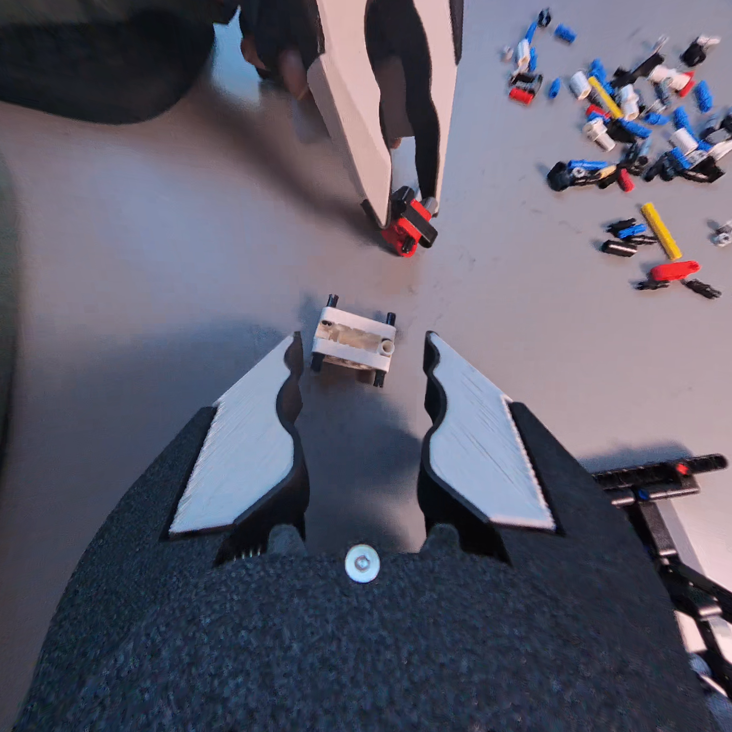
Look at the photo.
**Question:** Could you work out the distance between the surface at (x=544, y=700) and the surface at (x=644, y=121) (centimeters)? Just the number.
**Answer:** 32.4

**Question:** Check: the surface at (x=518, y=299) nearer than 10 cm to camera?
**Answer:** nope

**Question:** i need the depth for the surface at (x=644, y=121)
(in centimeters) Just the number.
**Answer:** 21.3

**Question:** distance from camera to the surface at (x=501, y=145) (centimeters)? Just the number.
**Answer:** 20.4

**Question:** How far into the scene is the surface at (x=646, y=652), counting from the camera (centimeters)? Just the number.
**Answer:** 4.5

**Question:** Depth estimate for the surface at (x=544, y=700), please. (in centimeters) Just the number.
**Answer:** 3.9

